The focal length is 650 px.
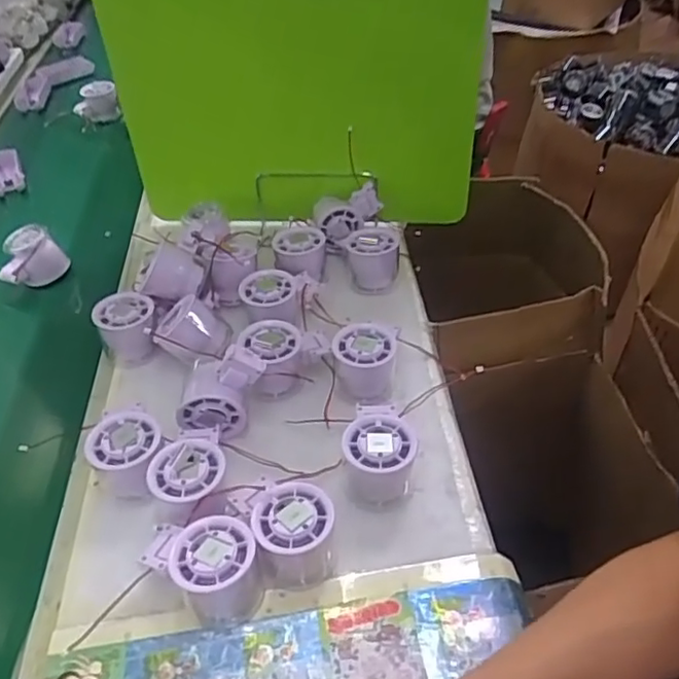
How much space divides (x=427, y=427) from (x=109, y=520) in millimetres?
280

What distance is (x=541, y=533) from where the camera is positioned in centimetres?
106.3

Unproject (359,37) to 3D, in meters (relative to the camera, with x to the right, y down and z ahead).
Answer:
(0.021, -0.310, 0.664)

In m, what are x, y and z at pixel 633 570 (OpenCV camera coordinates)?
(0.183, 0.144, 0.403)

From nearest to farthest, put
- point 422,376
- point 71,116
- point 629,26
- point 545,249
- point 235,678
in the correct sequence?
point 235,678
point 422,376
point 71,116
point 545,249
point 629,26

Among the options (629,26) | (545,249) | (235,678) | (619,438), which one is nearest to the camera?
(235,678)

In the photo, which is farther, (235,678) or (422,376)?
(422,376)

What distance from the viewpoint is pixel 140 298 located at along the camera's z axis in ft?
2.132

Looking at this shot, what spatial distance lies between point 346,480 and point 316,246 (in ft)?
0.910

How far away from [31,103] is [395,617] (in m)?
1.143

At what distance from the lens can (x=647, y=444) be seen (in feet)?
2.626

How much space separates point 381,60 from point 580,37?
1.175m

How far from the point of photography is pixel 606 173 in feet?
4.375

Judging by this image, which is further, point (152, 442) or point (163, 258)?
point (163, 258)

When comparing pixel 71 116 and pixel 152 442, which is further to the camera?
pixel 71 116

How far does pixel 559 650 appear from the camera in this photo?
1.238ft

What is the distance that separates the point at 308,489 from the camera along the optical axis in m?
0.478

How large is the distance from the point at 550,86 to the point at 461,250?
55.8cm

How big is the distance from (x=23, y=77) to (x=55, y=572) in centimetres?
109.5

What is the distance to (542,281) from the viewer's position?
1.272 meters

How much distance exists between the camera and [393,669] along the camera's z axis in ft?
1.412

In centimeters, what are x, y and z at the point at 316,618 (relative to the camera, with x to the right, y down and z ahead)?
(-1.6, 19.7, 45.7)

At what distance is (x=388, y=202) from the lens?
37.83 inches
